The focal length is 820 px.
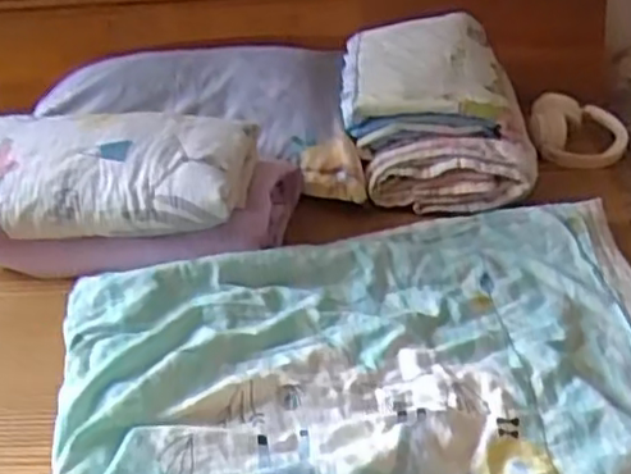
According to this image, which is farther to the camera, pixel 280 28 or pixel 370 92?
pixel 280 28

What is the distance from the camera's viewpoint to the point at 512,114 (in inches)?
52.09

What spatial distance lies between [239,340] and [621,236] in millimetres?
645

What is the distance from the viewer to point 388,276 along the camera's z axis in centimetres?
113.6

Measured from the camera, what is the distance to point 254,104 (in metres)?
1.36

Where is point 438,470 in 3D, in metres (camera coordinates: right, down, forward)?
(0.126, 0.239, 0.844)

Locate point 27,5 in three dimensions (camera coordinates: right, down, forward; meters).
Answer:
(-0.573, -0.460, 1.620)

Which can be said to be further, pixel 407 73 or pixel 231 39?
pixel 231 39

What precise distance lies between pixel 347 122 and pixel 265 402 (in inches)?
21.86

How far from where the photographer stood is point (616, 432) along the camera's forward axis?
2.843ft

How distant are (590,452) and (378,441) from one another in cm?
21.8

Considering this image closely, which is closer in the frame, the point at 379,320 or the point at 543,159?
the point at 379,320

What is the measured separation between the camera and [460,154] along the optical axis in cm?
128.2

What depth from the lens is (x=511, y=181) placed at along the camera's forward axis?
4.184 feet

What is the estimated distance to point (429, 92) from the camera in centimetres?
131.7

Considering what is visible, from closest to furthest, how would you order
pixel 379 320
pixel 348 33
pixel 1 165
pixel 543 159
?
1. pixel 379 320
2. pixel 1 165
3. pixel 543 159
4. pixel 348 33

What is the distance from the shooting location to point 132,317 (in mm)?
1061

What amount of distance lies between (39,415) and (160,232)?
29.9 cm

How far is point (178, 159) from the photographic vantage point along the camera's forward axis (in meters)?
1.14

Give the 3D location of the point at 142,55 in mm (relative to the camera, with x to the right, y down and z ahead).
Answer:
(-321, -336, 1517)

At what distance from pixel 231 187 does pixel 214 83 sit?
32.9cm

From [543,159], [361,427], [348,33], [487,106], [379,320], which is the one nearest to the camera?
[361,427]

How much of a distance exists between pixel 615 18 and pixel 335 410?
111.6 centimetres
